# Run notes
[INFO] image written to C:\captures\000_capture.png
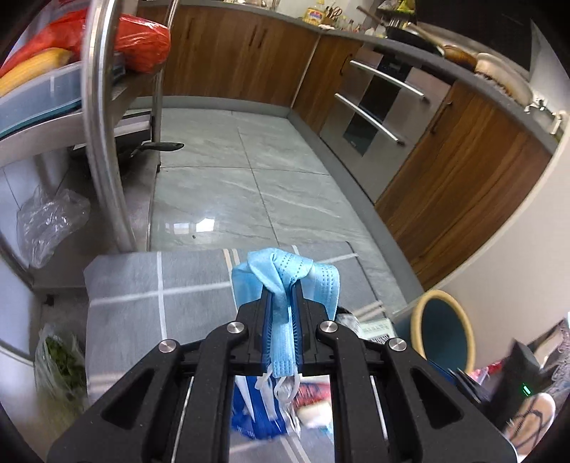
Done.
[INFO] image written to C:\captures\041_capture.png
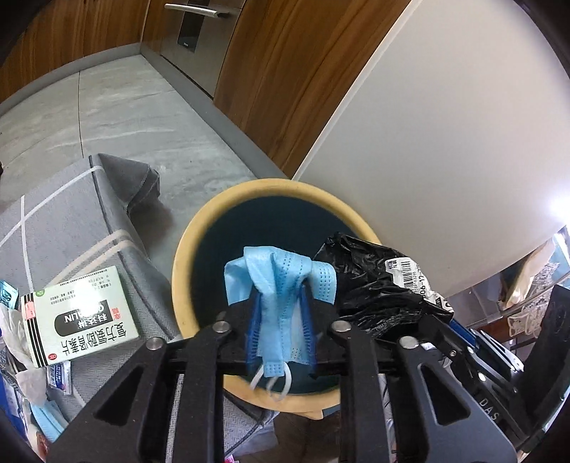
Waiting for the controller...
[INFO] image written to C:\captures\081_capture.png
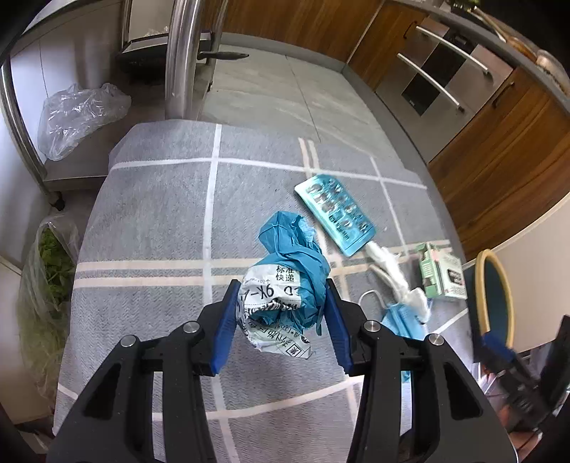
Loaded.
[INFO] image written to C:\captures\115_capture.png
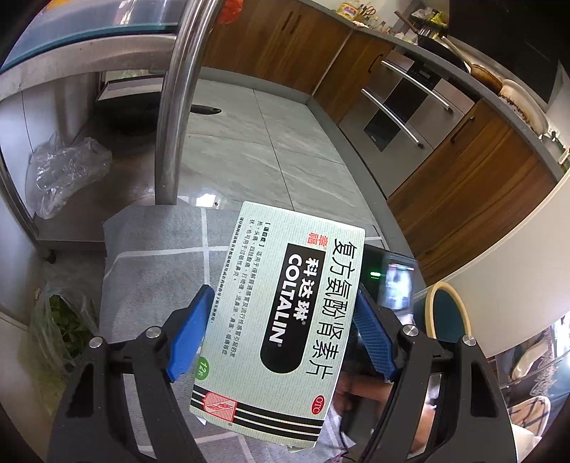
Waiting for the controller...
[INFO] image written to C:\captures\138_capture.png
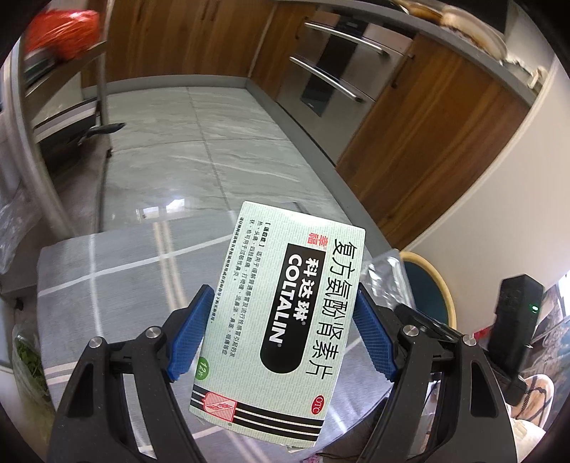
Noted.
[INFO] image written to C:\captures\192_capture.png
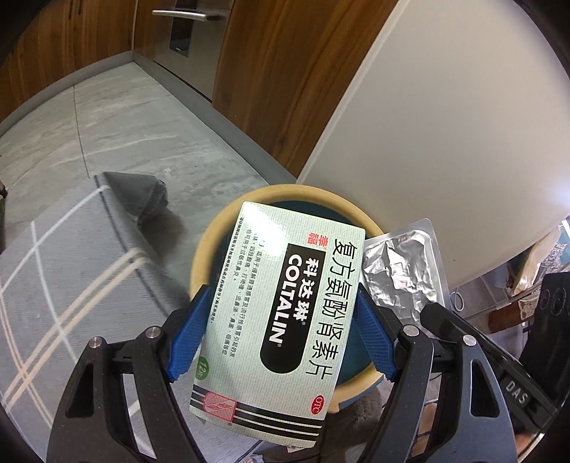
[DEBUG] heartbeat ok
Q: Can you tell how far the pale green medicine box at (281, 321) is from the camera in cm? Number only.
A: 9.7
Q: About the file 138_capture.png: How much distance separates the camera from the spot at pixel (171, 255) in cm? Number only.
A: 29.1
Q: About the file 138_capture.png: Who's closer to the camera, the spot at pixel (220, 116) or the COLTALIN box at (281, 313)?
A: COLTALIN box at (281, 313)
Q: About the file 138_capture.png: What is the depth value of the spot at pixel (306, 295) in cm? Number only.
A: 10.2
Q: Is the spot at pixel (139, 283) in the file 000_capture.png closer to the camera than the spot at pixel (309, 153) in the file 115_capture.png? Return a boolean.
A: true
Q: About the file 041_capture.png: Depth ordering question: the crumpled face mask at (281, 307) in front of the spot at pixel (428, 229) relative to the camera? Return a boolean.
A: true
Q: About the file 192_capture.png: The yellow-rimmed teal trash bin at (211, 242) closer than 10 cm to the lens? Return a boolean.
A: false
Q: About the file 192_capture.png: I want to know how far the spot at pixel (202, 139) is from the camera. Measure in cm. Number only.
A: 63.6
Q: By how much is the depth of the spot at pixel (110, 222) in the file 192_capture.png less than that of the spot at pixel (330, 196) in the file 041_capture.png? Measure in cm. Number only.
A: 7.6
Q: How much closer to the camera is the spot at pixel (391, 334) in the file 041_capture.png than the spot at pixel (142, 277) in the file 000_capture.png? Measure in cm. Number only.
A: 14.6
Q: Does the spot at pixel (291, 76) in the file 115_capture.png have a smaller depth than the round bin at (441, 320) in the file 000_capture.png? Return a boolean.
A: false
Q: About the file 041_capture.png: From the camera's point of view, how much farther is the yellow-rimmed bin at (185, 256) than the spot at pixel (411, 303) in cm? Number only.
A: 3.8
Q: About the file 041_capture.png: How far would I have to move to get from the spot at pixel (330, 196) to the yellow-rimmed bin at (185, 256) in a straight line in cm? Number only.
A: 19.4
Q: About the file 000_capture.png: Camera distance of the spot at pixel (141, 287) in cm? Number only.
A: 27.1
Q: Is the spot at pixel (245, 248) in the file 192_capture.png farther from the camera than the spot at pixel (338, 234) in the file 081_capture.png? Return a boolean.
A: false
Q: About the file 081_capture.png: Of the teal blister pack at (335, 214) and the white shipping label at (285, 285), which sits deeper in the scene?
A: teal blister pack
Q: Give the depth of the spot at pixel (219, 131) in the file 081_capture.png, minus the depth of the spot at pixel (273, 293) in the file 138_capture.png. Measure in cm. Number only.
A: 14.5
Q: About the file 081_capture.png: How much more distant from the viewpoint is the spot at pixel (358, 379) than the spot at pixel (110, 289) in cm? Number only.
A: 3.1
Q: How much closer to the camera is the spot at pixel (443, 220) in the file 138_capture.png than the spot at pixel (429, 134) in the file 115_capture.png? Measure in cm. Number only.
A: 24.6
